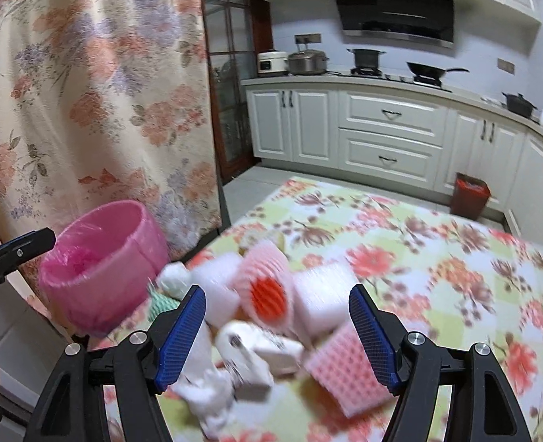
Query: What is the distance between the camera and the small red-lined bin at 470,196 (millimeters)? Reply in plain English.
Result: The z-distance from the camera to the small red-lined bin at 470,196 is 1096 millimeters.
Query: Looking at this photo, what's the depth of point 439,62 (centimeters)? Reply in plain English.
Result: From where the picture was taken, point 439,62 is about 126.5 centimeters away.
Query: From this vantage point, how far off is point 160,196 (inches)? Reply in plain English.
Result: Along the camera's viewing axis, point 160,196 is 22.0 inches out.
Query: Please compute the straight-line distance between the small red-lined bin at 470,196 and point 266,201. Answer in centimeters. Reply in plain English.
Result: The distance of the small red-lined bin at 470,196 from point 266,201 is about 133.4 centimeters.
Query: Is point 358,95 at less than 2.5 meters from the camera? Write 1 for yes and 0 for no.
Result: 1
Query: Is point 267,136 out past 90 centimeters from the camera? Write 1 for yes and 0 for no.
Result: 1
